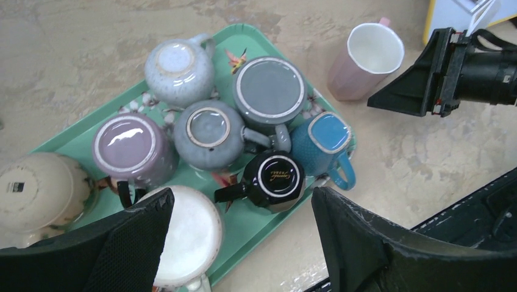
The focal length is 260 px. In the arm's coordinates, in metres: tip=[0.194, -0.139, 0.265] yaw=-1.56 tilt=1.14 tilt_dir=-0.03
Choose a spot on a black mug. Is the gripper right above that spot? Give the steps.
Black mug: pixel (272, 185)
Going straight down, the gripper lands at: (240, 216)
Offset right in the image ≈ 0.032 m
Offset up in the image ≈ 0.029 m
Image right, in the arm's axes = (cos(yaw), sin(yaw)) = (cos(-1.56), sin(-1.56)) = (0.011, -1.000)
Image up, in the arm's axes = (-sin(yaw), cos(yaw)) = (1.000, 0.011)
Move = offset right · image right + offset up · image up = 0.032 · (0.011, -1.000) + 0.029 · (1.000, 0.011) = (0.029, -0.032) m
Goal = tip + move = (0.194, -0.139) + (0.029, -0.032) = (0.223, -0.171) m
Length of the move = √(0.029² + (-0.032)²) = 0.043 m
Lined up (within 0.02 m)? 0.043 ≥ 0.02, so no
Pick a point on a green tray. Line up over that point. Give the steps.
Green tray: pixel (250, 225)
Going straight down, the gripper lands at: (240, 216)
Offset right in the image ≈ 0.015 m
Offset up in the image ≈ -0.012 m
Image right, in the arm's axes = (cos(yaw), sin(yaw)) = (cos(-1.56), sin(-1.56)) = (0.011, -1.000)
Image up, in the arm's axes = (-sin(yaw), cos(yaw)) = (1.000, 0.011)
Move = offset right · image right + offset up · image up = 0.015 · (0.011, -1.000) + (-0.012) · (1.000, 0.011) = (-0.012, -0.015) m
Goal = tip + move = (0.194, -0.139) + (-0.012, -0.015) = (0.182, -0.154) m
Length of the move = √((-0.012)² + (-0.015)²) = 0.019 m
Lined up before moving (within 0.02 m)? 0.019 < 0.02, so yes
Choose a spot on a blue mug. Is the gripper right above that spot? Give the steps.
Blue mug: pixel (322, 136)
Going straight down, the gripper lands at: (240, 216)
Offset right in the image ≈ 0.094 m
Offset up in the image ≈ 0.089 m
Image right, in the arm's axes = (cos(yaw), sin(yaw)) = (cos(-1.56), sin(-1.56)) = (0.011, -1.000)
Image up, in the arm's axes = (-sin(yaw), cos(yaw)) = (1.000, 0.011)
Move = offset right · image right + offset up · image up = 0.094 · (0.011, -1.000) + 0.089 · (1.000, 0.011) = (0.090, -0.093) m
Goal = tip + move = (0.194, -0.139) + (0.090, -0.093) = (0.284, -0.232) m
Length of the move = √(0.090² + (-0.093)²) = 0.129 m
Lined up (within 0.02 m)? 0.129 ≥ 0.02, so no
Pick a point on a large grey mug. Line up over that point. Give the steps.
Large grey mug: pixel (270, 87)
Going straight down, the gripper lands at: (240, 216)
Offset right in the image ≈ 0.034 m
Offset up in the image ≈ 0.164 m
Image right, in the arm's axes = (cos(yaw), sin(yaw)) = (cos(-1.56), sin(-1.56)) = (0.011, -1.000)
Image up, in the arm's axes = (-sin(yaw), cos(yaw)) = (1.000, 0.011)
Move = offset right · image right + offset up · image up = 0.034 · (0.011, -1.000) + 0.164 · (1.000, 0.011) = (0.164, -0.032) m
Goal = tip + move = (0.194, -0.139) + (0.164, -0.032) = (0.358, -0.171) m
Length of the move = √(0.164² + (-0.032)²) = 0.167 m
Lined up before moving (within 0.02 m)? 0.167 ≥ 0.02, so no
